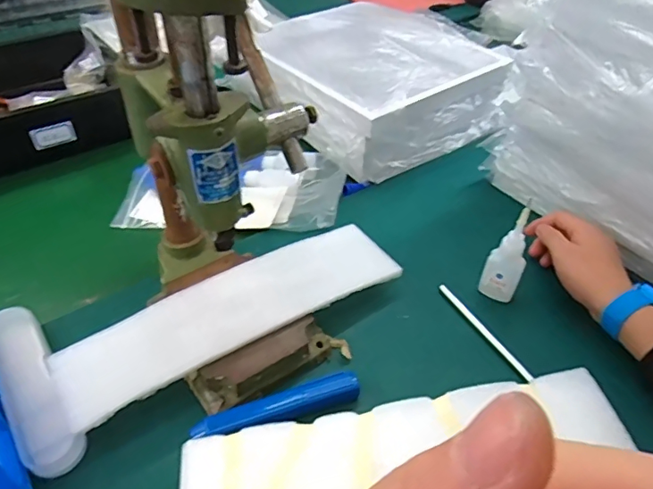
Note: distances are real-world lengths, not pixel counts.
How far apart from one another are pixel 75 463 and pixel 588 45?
58.0 centimetres

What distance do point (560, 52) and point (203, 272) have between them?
0.417 metres

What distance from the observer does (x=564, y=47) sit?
501mm

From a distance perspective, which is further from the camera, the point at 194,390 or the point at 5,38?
the point at 5,38

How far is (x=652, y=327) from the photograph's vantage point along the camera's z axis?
17.98 inches

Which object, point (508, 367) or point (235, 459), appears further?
point (508, 367)

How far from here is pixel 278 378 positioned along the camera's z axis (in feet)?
1.459

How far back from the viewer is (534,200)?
62.3cm

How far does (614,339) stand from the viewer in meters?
0.483

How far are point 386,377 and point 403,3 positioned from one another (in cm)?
96.7

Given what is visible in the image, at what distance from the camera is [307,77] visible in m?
0.654

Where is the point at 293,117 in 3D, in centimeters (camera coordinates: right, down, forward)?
(-2.6, -10.0, 39.7)

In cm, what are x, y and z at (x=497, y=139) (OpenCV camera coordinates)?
(21.3, -13.1, 63.8)

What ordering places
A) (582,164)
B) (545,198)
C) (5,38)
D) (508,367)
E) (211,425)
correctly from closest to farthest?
(211,425) → (508,367) → (582,164) → (545,198) → (5,38)

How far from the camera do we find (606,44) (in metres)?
0.472

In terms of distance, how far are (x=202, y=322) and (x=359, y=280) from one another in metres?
0.156

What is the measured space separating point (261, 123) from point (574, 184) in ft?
1.222

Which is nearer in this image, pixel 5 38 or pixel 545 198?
pixel 545 198

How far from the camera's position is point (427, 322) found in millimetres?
516

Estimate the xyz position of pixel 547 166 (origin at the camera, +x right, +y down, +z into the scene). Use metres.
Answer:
(0.255, -0.091, 0.593)

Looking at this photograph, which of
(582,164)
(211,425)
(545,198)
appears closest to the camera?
(211,425)

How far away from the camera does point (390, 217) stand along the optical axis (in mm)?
630

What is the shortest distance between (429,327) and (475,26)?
0.792 meters
